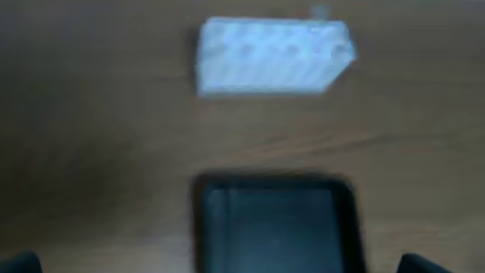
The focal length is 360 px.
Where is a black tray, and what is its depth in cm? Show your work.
Location: (276, 229)
Edge pixels: (196, 237), (359, 230)
Apparent size = sqrt((359 - 196)^2 + (237 - 230)^2) = 163 px
True size ≈ 19.8 cm
Depth = focal length * true size / apparent size = 360 * 19.8 / 163 = 43.7 cm
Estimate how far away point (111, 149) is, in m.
0.44
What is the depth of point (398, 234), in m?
0.46
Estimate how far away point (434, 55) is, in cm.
58.4
